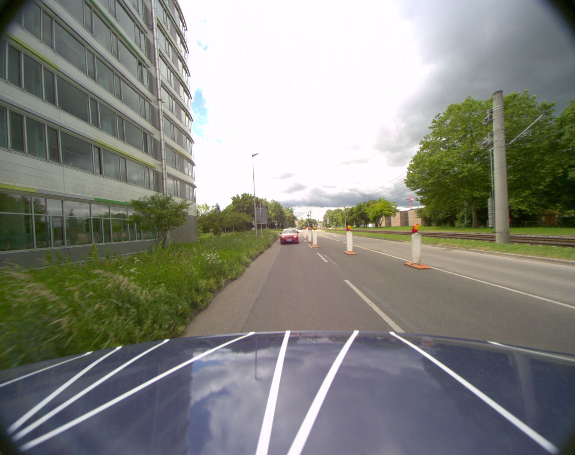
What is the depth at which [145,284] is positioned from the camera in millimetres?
3806

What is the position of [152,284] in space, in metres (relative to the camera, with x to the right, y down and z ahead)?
(-2.37, 0.95, 3.52)

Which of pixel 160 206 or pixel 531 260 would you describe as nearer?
pixel 531 260

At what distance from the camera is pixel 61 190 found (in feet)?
38.4

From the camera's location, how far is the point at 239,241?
1372 cm

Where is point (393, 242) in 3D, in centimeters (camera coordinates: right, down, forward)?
(871, 107, 1678)

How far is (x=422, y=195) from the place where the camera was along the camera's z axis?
3373cm

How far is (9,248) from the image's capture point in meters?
15.6

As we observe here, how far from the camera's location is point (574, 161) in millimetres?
18726

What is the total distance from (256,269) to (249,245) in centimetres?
447

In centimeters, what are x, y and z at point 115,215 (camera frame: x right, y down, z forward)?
(-1402, -116, 1634)

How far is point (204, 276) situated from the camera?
4704 millimetres

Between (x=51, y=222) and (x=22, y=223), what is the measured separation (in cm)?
97

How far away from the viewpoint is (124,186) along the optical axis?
53.1ft

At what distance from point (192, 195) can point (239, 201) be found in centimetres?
3603

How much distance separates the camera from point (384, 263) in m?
8.38

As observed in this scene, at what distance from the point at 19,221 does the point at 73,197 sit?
2493 millimetres

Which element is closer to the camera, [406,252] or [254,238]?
[406,252]

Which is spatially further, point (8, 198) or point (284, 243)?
point (284, 243)

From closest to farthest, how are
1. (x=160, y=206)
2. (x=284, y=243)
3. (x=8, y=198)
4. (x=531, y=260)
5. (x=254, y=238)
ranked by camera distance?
(x=531, y=260)
(x=160, y=206)
(x=8, y=198)
(x=254, y=238)
(x=284, y=243)

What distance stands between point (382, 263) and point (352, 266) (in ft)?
4.64

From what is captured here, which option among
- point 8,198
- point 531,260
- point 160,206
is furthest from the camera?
point 8,198

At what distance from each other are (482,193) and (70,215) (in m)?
38.6
